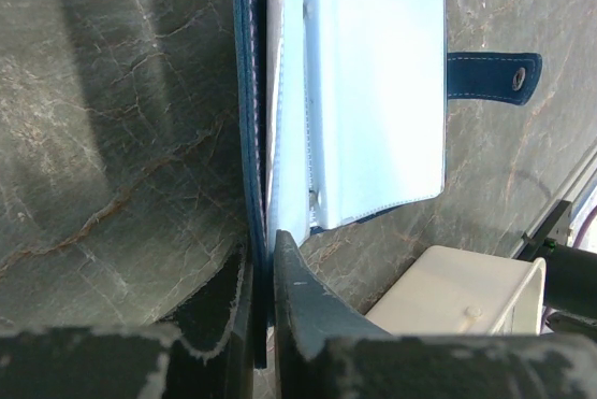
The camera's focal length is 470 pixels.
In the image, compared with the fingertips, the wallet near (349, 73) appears higher.
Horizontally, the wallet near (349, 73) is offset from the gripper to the right.
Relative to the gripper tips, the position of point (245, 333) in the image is lower.
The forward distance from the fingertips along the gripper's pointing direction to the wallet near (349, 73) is 4.2 cm.
